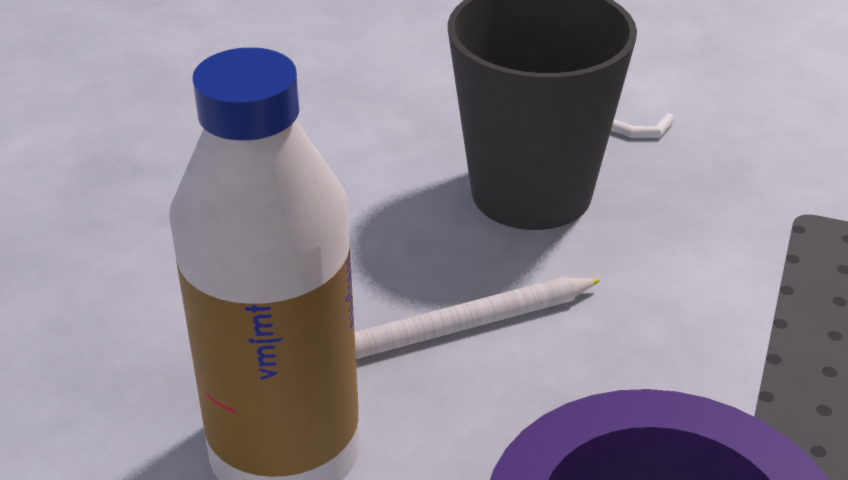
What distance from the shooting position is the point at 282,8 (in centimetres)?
72.3

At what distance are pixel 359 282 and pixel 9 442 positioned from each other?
154mm

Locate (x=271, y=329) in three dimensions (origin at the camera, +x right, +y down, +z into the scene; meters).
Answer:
(-0.047, 0.028, 0.395)

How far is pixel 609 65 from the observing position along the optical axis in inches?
20.07

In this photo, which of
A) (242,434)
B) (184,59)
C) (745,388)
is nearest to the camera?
(242,434)

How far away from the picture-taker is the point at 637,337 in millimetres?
513

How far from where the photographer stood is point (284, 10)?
2.366 ft

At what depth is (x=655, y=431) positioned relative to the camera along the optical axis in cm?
41.3

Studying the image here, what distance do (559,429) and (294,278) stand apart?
9.9 cm

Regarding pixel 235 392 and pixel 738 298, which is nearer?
pixel 235 392

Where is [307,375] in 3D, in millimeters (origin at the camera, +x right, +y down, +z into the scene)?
(-38, 44, 413)

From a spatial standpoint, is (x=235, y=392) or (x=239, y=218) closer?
(x=239, y=218)

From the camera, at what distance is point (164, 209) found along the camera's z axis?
580 mm

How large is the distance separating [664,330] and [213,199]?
8.58 inches

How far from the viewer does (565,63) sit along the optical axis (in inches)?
22.71

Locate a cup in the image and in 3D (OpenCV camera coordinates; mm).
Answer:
(538,116), at (46, -50, 518)

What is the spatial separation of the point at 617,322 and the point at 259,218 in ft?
0.647

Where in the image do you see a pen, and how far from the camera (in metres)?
[469,315], 0.511 metres

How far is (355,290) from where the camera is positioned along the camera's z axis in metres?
0.536
